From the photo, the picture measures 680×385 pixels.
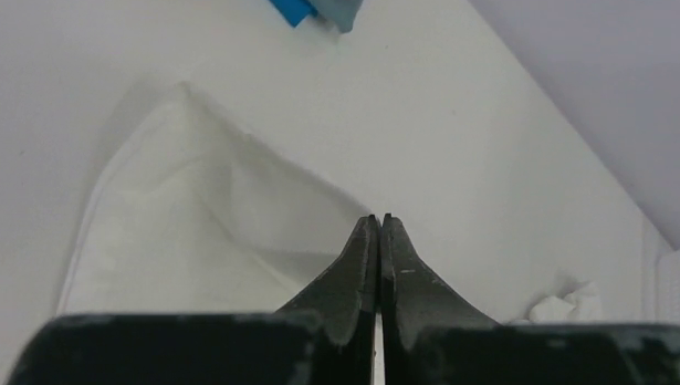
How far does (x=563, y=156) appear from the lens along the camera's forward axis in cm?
63.9

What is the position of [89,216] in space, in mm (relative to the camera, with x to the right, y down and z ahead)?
(-141, 13, 287)

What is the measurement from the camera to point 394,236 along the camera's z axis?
12.6 cm

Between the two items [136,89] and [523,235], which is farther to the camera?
[523,235]

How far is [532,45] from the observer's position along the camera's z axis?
0.611 m

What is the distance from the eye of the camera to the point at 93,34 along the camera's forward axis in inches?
12.30

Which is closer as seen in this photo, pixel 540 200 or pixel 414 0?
pixel 414 0

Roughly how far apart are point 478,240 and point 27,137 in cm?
38.5

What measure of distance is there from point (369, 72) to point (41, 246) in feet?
0.970

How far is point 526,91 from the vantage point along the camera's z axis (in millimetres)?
623

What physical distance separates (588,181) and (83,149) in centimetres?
63.5

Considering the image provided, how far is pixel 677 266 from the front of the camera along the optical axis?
70.6 centimetres

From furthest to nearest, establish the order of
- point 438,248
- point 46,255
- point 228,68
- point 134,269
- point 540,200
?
point 540,200
point 438,248
point 228,68
point 134,269
point 46,255

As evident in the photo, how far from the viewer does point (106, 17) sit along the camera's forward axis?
31.9cm

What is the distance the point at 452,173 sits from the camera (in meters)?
0.489

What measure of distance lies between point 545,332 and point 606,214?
29.67 inches

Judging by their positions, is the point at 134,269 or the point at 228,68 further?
the point at 228,68

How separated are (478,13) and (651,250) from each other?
1.623 ft

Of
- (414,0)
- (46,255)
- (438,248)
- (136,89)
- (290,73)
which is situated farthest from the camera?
(414,0)

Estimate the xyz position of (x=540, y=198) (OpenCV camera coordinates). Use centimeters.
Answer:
(25.1, 0.8, 57.9)

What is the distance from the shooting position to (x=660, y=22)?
0.527m

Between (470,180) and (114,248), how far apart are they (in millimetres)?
346

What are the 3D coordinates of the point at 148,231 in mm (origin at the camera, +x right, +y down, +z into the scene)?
(-115, 24, 305)
